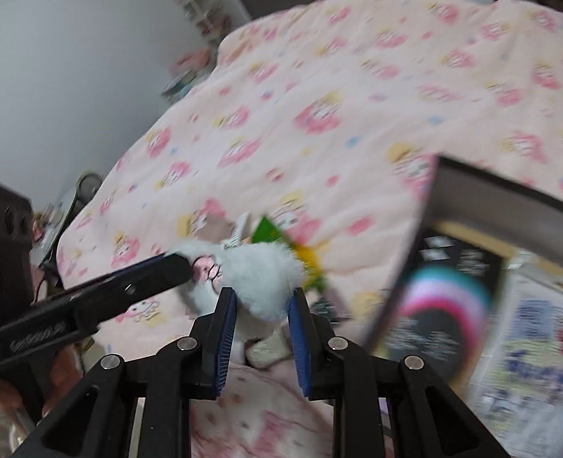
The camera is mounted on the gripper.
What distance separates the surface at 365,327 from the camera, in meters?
I'd say 0.251 meters.
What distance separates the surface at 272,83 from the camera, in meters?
I'd say 0.581 meters.
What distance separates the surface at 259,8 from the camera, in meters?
I'd say 1.918 meters.
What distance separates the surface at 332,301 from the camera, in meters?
I'd say 0.271 meters.
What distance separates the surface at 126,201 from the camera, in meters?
I'd say 0.532 meters.
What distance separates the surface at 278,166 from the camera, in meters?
I'd say 0.421 meters.
